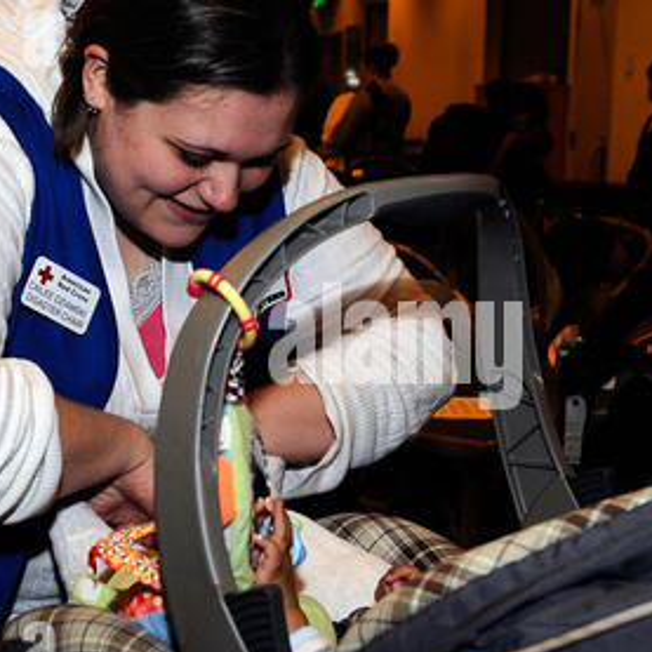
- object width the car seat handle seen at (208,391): 1.2 feet
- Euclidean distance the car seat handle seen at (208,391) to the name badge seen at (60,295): 1.2 feet
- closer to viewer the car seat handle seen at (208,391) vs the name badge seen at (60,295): the car seat handle
